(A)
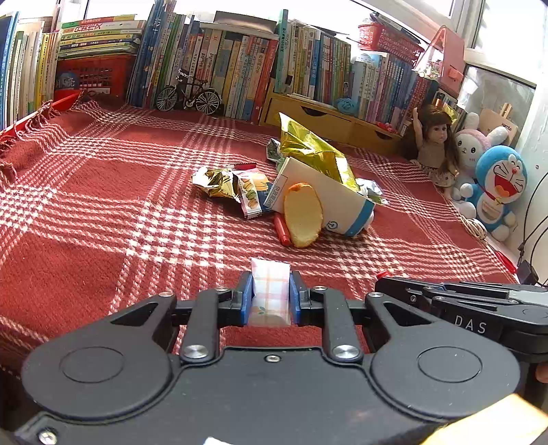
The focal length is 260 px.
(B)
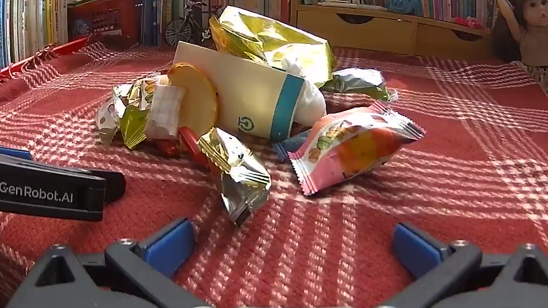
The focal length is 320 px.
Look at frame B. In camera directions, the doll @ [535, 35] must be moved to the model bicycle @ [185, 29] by 70 cm left, 5 cm up and 20 cm forward.
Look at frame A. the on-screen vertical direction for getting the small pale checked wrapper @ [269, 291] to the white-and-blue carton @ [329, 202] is up
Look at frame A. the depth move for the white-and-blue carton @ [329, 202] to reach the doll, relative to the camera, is farther
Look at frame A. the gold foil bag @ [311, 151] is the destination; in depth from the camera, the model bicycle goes closer
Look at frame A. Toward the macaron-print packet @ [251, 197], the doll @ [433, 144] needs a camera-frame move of 50 cm left, 19 cm down and 34 cm back.
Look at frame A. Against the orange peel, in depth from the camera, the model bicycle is farther.
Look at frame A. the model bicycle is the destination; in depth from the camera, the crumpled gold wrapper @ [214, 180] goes farther
